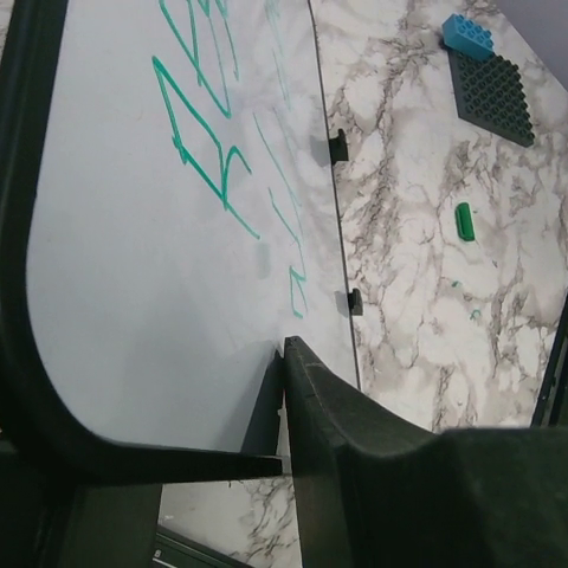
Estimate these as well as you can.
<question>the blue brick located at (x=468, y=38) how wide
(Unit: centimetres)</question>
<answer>3.9 cm.</answer>
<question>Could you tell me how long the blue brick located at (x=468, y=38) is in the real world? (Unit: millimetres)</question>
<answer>70 mm.</answer>
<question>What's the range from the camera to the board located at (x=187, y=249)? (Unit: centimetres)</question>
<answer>10.6 cm.</answer>
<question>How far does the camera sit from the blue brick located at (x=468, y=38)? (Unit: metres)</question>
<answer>0.554 m.</answer>
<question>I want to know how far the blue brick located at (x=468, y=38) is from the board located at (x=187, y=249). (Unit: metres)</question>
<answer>0.604 m.</answer>
